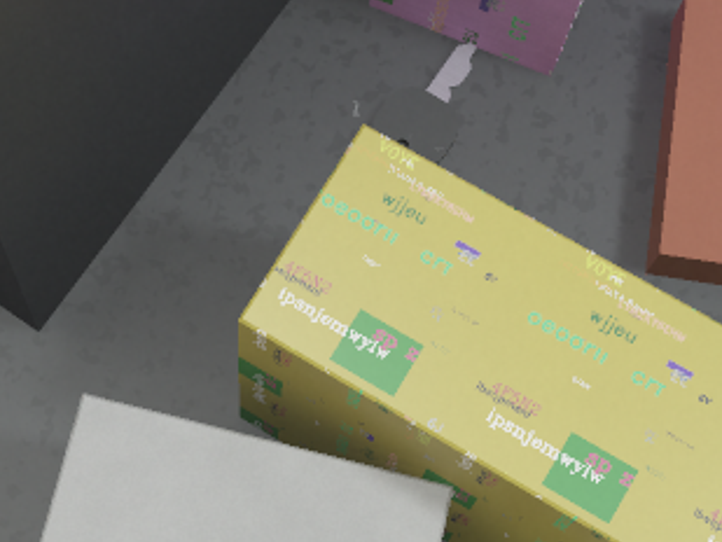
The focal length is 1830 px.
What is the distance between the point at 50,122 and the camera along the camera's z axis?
42.0cm

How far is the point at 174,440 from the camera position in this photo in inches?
17.43

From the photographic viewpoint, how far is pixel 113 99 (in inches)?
17.82

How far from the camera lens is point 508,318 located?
1.381 ft

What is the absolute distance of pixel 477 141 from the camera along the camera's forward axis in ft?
1.785

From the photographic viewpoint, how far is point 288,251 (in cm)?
42.3

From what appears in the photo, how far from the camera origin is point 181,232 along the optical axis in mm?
530

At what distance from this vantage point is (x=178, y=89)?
0.502 m
